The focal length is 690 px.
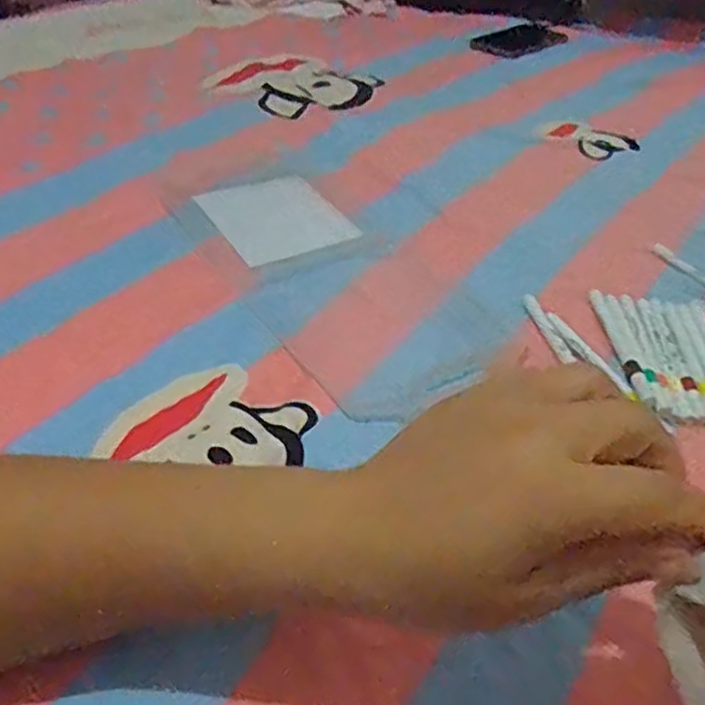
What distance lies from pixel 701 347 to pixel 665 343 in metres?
0.025

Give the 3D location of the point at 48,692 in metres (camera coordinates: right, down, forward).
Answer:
(-0.116, 0.131, 0.264)

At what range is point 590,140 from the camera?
726 millimetres

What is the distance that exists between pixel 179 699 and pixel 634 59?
3.412ft

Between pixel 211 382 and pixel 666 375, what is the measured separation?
285 millimetres

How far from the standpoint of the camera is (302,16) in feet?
3.231

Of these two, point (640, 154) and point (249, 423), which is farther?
point (640, 154)

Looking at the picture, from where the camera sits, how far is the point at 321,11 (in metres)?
1.012

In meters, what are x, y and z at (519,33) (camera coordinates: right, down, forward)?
(0.248, -0.476, 1.027)

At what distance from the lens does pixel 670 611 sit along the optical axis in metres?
0.232

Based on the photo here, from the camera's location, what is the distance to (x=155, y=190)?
0.572 m

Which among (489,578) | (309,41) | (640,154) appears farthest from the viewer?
(309,41)

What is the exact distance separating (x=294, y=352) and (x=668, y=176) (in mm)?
458

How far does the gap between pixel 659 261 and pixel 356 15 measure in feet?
2.231

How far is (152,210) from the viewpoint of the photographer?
566 millimetres

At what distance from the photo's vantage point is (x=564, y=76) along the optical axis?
907 millimetres

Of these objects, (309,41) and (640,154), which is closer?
(640,154)

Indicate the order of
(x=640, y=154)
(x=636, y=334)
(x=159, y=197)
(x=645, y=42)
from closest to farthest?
1. (x=636, y=334)
2. (x=159, y=197)
3. (x=640, y=154)
4. (x=645, y=42)

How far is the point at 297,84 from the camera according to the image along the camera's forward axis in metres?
0.807

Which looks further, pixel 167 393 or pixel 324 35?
pixel 324 35

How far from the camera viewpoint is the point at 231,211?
21.22 inches

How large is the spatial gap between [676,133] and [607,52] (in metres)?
0.293

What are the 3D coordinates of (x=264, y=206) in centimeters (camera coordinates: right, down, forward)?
(-7.1, -11.7, 55.1)
